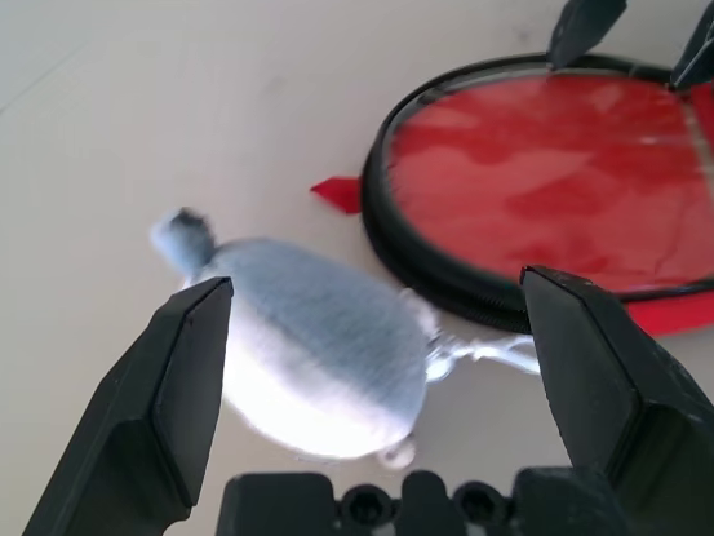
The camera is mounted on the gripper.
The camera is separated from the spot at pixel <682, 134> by 25.1 cm.
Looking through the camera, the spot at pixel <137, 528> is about 7.7 cm away.
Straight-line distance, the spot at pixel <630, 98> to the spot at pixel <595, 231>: 9.5 cm.
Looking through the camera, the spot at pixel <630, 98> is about 27.0 cm away.
